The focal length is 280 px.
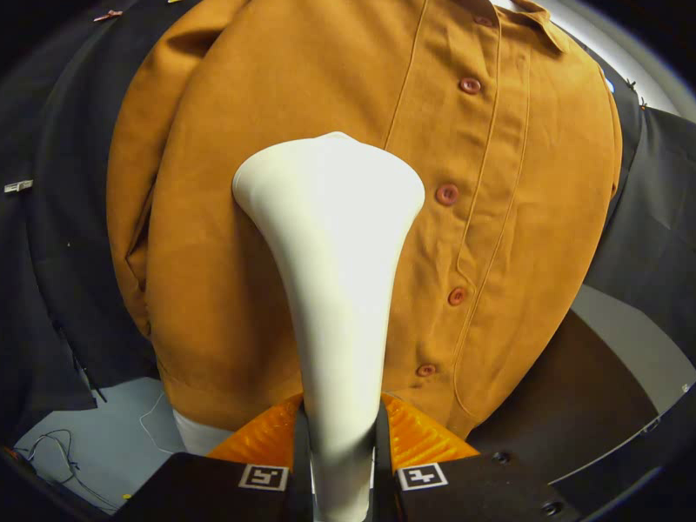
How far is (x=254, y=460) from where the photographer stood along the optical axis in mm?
71

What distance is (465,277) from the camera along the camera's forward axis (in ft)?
0.627

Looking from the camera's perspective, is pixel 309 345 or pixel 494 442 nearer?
pixel 309 345

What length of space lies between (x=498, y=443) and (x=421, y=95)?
14.32 inches

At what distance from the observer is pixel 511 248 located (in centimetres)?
18.7

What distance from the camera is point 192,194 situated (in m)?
0.144

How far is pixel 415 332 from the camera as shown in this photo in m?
0.197

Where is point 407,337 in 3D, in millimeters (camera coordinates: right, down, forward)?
(44, 63, 197)

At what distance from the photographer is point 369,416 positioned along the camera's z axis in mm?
104

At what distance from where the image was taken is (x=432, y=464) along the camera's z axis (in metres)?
0.064

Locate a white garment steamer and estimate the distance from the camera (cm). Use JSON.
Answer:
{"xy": [331, 238], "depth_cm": 11.1}

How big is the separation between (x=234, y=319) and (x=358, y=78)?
0.195 m

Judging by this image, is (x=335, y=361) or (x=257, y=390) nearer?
(x=335, y=361)

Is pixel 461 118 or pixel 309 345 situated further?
pixel 461 118

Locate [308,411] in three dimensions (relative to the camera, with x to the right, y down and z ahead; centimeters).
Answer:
(-1.7, 7.5, 10.7)

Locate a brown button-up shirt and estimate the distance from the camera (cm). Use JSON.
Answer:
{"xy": [304, 82], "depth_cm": 13.5}

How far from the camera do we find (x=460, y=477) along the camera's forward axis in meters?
0.054

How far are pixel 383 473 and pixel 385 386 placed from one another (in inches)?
5.84

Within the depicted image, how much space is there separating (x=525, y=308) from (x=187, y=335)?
0.867 ft
